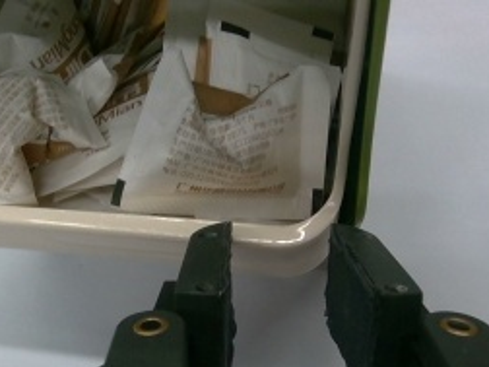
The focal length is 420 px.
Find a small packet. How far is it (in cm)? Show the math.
Pixel: (214, 166)
Endpoints: (136, 129), (325, 150)
Size in pixels = sqrt((325 - 136)^2 + (150 - 129)^2) = 190 px
Real size ≈ 4.3 cm
Distance from the camera = focal length * real size / size in pixels = 420 * 4.3 / 190 = 9.5 cm
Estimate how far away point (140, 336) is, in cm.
6.6
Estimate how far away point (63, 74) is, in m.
0.155
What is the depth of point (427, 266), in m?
0.162
